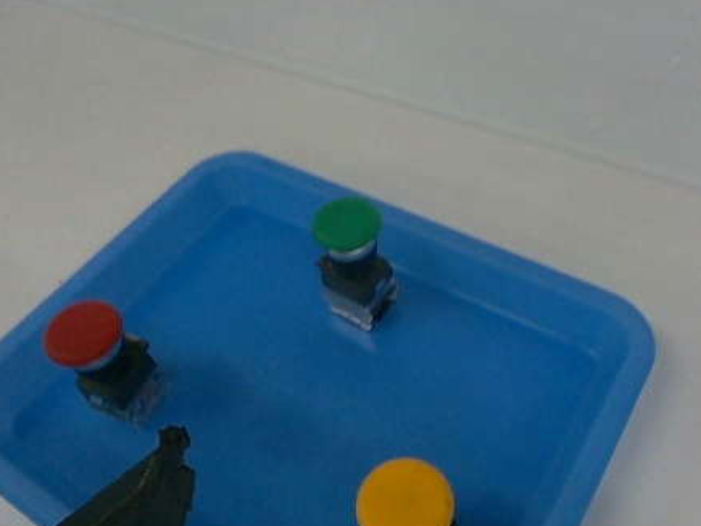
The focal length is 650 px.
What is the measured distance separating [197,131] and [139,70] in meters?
0.123

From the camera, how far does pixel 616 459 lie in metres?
0.317

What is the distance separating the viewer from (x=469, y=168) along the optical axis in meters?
0.481

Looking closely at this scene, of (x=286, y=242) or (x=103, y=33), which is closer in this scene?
(x=286, y=242)

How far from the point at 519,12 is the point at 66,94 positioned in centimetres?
40.3

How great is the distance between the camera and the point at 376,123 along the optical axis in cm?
52.9

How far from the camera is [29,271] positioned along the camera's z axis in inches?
18.41

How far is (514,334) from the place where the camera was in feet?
1.225

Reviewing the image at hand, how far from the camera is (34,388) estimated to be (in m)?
0.389

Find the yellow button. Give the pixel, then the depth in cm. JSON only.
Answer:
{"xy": [406, 509], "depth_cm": 24.0}

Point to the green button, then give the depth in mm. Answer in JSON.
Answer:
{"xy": [350, 223], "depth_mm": 346}

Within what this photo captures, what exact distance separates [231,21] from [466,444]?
458 millimetres

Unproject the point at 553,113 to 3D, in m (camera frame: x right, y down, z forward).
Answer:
(0.151, -0.111, 0.485)

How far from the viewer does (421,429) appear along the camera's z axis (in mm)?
342

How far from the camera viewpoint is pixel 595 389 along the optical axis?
339 millimetres

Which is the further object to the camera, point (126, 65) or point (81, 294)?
point (126, 65)

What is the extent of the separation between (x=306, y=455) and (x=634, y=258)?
0.239 meters

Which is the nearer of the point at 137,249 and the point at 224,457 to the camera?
the point at 224,457

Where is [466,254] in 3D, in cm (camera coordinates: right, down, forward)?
(6.8, -0.5, 38.3)
